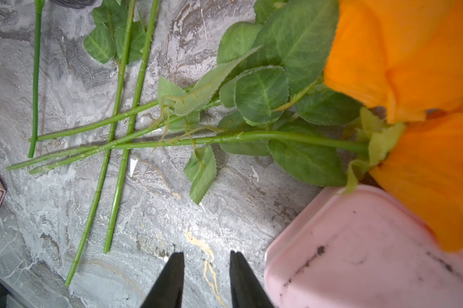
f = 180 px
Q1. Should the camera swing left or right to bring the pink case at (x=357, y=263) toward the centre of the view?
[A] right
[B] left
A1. [A] right

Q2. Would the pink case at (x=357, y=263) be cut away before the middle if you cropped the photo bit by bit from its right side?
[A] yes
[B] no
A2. [A] yes

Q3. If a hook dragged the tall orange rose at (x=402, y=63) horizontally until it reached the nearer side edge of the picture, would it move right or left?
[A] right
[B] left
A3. [A] right

